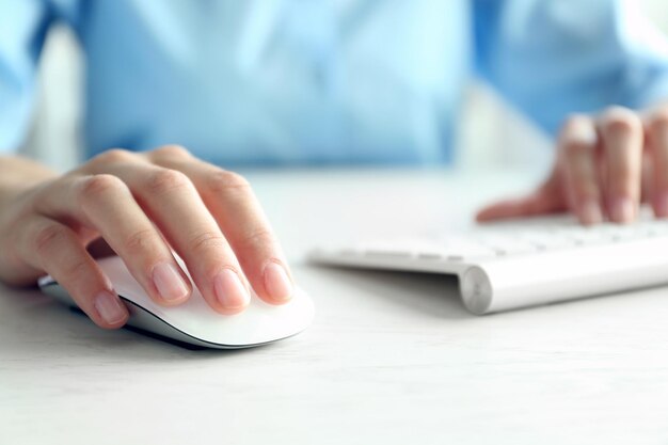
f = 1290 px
The white computer mouse is at a depth of 464 mm.
Going straight from point (114, 236) to the white computer mouse @ (200, 314) covers 58 mm.
The camera sees point (114, 236) at a depth of 499 mm.
